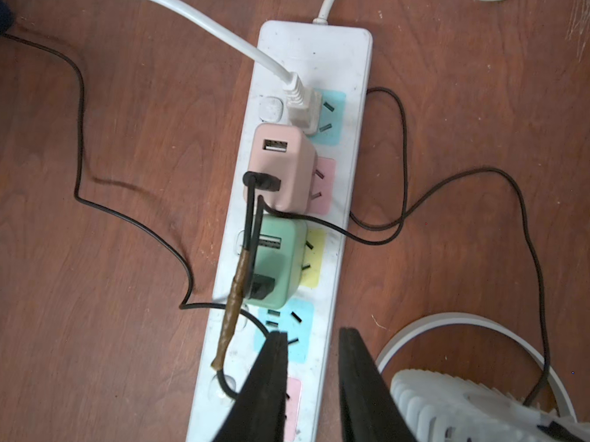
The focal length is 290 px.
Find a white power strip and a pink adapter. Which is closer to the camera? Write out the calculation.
White power strip: at (327, 53), depth ≈ 19.5 cm
Pink adapter: at (284, 155), depth ≈ 14.3 cm
Depths: 14.3 < 19.5
Closer: pink adapter
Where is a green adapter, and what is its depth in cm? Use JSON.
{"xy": [278, 268], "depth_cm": 13.7}
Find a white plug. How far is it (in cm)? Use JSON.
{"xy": [304, 99], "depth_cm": 16.7}
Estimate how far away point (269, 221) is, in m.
0.141
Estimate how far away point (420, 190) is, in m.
0.211
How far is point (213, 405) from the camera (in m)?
0.182
